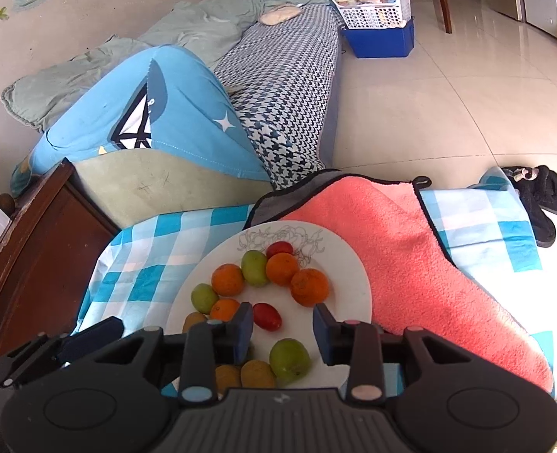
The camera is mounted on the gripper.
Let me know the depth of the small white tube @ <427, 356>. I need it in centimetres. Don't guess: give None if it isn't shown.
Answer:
None
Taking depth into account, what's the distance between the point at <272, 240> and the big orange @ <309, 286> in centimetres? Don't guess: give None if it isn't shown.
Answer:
around 8.5 cm
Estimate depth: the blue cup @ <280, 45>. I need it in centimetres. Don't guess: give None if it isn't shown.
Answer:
None
